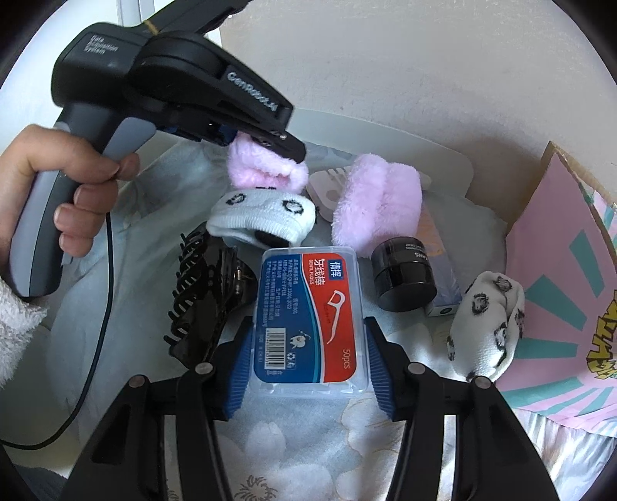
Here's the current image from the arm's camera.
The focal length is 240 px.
estimated depth of the black jar @ (x=405, y=274): 11.6 cm
distance the black jar @ (x=405, y=274) to pixel (x=268, y=208): 8.6 cm
pixel (x=345, y=81) distance from pixel (x=255, y=395): 26.1 cm
depth at pixel (x=450, y=296): 11.9 cm
pixel (x=345, y=81) camera distance: 18.1 cm
